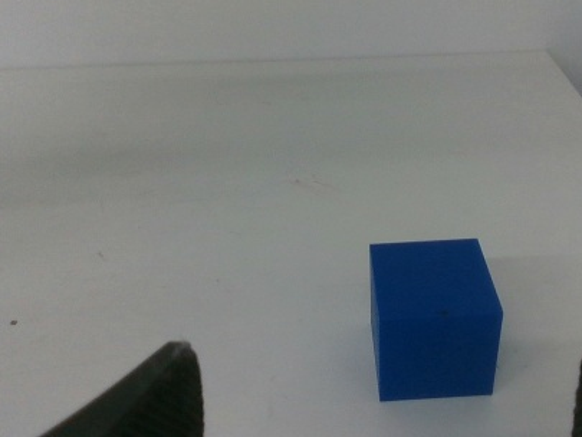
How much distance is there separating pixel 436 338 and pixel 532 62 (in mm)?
420

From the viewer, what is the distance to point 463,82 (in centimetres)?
56.4

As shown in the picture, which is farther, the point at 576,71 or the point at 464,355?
the point at 576,71

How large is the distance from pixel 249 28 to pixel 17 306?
360 mm

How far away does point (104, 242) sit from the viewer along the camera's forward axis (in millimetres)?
400

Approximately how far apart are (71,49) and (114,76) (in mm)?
64

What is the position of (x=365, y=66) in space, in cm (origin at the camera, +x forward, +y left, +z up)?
(60.4, -7.0, 14.2)

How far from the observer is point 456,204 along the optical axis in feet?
1.334

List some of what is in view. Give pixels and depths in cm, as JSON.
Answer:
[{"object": "blue cube", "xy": [433, 319], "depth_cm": 25.7}]

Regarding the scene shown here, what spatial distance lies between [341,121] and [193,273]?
7.99 inches

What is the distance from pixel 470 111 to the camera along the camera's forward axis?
0.515 metres

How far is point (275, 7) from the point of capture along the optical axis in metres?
0.608

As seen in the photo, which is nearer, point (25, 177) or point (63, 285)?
point (63, 285)

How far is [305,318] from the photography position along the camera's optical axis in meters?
0.333

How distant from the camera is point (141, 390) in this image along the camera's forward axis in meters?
0.097

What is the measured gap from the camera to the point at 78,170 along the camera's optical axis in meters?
0.472

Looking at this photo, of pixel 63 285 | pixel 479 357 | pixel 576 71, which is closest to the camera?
pixel 479 357

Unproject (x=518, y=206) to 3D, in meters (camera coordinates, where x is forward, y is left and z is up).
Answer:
(0.401, -0.144, 0.008)
